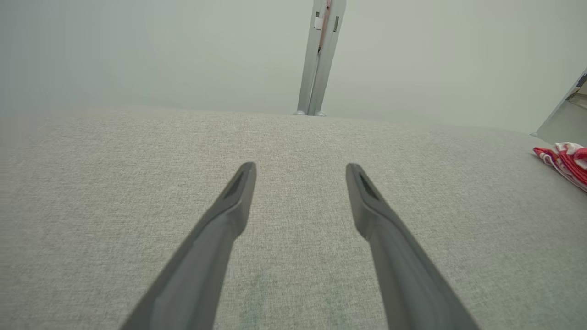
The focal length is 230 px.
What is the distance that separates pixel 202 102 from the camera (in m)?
0.63

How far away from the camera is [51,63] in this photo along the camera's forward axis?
1.676 ft

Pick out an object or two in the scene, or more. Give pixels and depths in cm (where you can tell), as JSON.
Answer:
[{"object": "grey post", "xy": [320, 55], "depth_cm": 60.0}, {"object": "garment", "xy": [566, 161]}]

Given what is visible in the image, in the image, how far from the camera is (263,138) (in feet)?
0.95

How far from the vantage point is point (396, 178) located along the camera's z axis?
0.26 m

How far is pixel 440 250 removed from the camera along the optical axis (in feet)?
0.61

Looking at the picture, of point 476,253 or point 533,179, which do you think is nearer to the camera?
point 476,253

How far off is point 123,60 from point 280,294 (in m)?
0.65

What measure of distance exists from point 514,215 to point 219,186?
31.5 cm

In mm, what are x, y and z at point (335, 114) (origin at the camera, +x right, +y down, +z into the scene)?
(136, -136, 713)

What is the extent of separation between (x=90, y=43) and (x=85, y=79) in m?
0.10

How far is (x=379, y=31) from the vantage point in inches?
22.81

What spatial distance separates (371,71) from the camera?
64.3cm

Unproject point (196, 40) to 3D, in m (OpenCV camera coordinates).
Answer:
(-0.232, -0.283, 0.533)

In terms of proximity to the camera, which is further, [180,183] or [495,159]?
[495,159]

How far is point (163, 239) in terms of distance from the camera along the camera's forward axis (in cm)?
16.1

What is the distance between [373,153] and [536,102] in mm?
972

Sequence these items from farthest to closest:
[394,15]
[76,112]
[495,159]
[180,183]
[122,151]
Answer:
[394,15]
[495,159]
[76,112]
[122,151]
[180,183]
